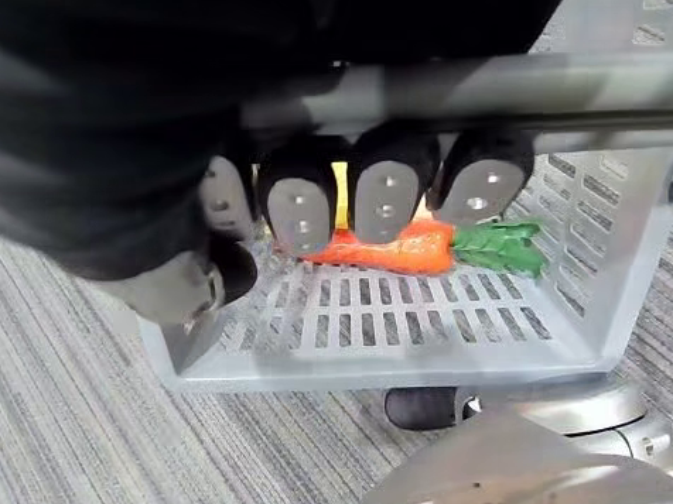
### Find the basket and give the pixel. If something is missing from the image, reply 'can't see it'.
(635, 243)

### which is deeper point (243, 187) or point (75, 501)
point (75, 501)

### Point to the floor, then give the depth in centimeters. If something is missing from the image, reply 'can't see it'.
(6, 372), 70.5 centimetres

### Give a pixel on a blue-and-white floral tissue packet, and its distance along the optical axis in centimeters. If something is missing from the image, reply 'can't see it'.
can't see it

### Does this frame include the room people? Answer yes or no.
no

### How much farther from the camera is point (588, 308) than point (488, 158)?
about 20.7 centimetres

